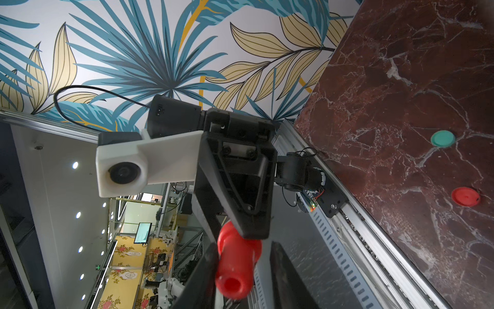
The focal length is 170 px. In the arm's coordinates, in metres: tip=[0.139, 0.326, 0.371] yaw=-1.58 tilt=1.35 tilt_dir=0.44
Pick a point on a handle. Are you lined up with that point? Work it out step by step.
Handle: at (235, 267)
Where the gripper would land, going straight down: (253, 251)
Offset right in the picture ≈ 0.013 m, after correcting for the viewing angle (in raw pixels, the point is left of the landing spot)
Offset up in the picture ≈ -0.008 m
Picture right, in the arm's axes = (cos(yaw), sin(yaw)) = (cos(-1.58), sin(-1.58)) = (-0.009, -1.000)
Picture up, in the arm's axes = (-sin(yaw), cos(yaw)) = (1.000, -0.009)
Move = offset right × picture right + offset up × picture up = 0.013 × (-0.009, -1.000) + (-0.008) × (1.000, -0.009) = (-0.008, -0.013) m
Goal = tip + move = (0.139, 0.326) + (-0.008, -0.013) = (0.131, 0.313) m
Distance to move = √((-0.008)² + (-0.013)²) = 0.015 m
Lined up (within 0.02 m)? 0.015 < 0.02, so yes
